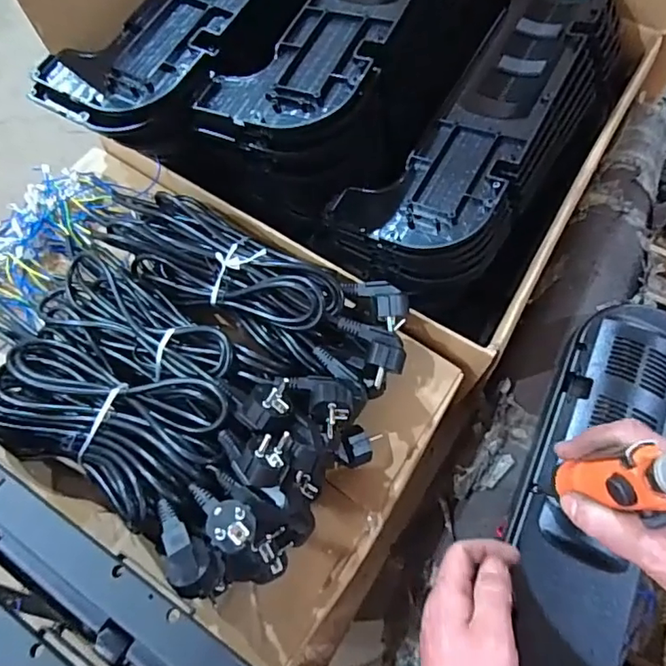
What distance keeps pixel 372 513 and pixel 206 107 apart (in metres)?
0.440

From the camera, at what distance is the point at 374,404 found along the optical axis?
1.841 ft

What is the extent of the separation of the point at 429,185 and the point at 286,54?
0.212 m

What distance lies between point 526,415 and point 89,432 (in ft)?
1.469

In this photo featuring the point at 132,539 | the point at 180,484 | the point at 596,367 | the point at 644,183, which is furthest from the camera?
the point at 644,183

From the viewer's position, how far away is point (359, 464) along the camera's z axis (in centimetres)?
51.4

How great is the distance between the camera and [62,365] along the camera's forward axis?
0.514 m

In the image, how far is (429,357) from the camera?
568 mm

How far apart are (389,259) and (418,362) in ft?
0.391

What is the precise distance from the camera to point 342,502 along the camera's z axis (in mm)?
527

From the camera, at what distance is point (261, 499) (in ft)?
1.435

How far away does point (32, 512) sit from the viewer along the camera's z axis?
0.417 metres

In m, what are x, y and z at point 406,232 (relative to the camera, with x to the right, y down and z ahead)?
(0.077, -0.109, 0.563)

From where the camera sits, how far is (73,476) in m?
0.557

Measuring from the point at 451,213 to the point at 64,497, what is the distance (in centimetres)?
47.9

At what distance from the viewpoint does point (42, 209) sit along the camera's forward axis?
2.039 ft

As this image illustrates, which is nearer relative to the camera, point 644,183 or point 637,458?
point 637,458

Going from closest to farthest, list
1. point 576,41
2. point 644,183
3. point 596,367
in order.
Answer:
point 596,367 < point 576,41 < point 644,183

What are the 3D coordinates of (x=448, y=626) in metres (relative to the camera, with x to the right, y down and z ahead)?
(0.083, 0.213, 0.413)

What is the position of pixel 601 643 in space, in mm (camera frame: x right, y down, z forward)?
(230, 264, 489)

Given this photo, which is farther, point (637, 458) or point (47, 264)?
point (47, 264)

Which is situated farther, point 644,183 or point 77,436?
point 644,183

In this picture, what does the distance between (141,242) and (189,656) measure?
36.5 centimetres
